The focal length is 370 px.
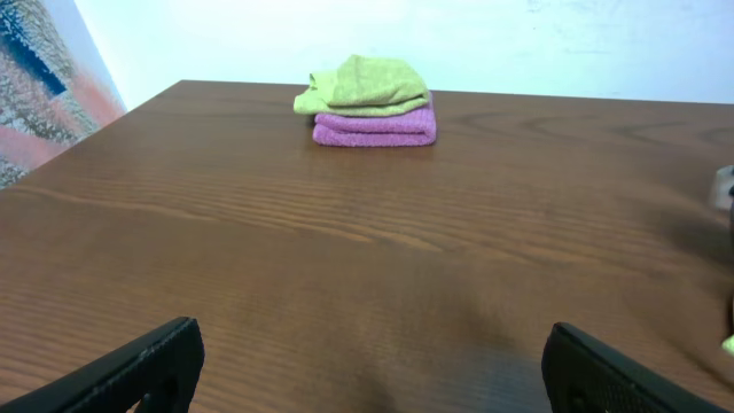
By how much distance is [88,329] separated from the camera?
277mm

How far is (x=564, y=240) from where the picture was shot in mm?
321

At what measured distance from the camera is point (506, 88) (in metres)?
0.581

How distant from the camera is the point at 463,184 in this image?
0.392 m

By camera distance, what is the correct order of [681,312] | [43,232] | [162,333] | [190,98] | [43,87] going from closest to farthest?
[162,333], [681,312], [43,232], [190,98], [43,87]

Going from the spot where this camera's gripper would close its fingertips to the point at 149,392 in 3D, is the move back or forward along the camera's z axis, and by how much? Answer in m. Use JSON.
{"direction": "back", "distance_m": 0.020}

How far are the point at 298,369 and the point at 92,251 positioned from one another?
9.54 inches

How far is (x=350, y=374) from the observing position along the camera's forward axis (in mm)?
241

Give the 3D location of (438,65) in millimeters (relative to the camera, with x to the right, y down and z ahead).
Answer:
(109, -222, 583)

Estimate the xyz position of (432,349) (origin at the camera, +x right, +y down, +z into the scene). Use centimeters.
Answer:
(4.3, 9.6, 25.1)

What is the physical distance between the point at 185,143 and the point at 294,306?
325 millimetres

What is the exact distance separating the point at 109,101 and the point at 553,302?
88.9cm

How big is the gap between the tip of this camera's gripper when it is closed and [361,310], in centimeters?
18.8

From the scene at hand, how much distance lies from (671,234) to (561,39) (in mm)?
332

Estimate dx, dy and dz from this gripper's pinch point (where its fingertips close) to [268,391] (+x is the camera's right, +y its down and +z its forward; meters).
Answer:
(-0.063, 0.084, 0.140)

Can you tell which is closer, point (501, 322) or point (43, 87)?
point (501, 322)

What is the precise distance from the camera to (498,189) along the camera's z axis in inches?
15.03

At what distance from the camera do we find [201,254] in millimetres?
333

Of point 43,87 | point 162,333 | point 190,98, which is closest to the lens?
point 162,333

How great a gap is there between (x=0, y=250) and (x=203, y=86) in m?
0.403

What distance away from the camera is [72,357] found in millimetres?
261

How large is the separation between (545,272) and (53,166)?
1.894ft

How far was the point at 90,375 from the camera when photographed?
0.063 metres

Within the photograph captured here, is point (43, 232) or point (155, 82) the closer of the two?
point (43, 232)

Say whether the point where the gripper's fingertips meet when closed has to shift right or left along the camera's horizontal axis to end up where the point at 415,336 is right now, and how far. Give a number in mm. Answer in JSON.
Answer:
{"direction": "right", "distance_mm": 33}

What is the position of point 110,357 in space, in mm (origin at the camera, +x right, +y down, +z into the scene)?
(-49, 29, 70)

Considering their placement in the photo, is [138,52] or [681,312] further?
[138,52]
